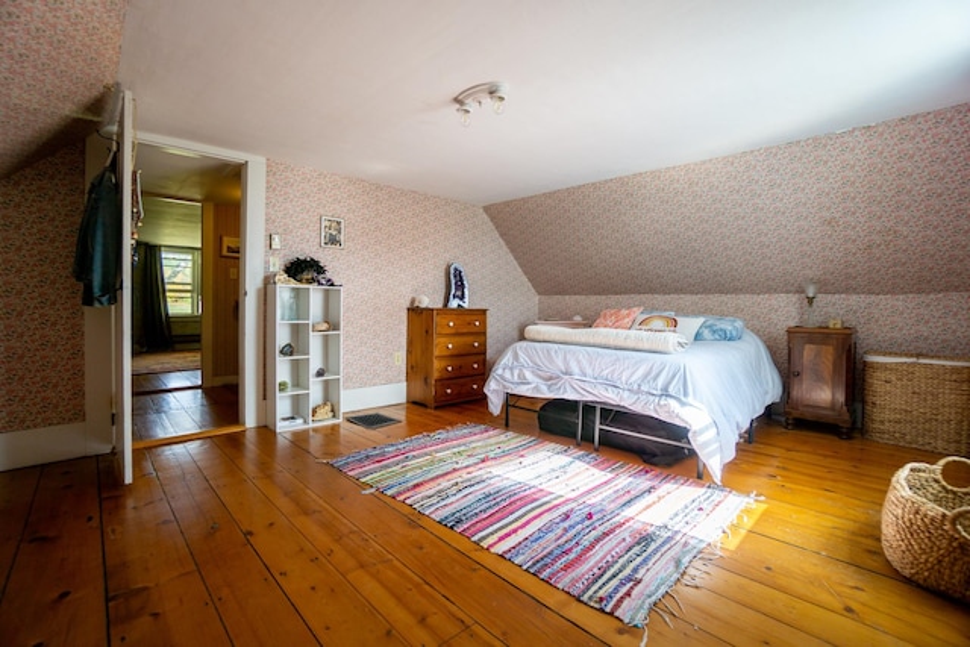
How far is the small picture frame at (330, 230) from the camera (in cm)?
390.2
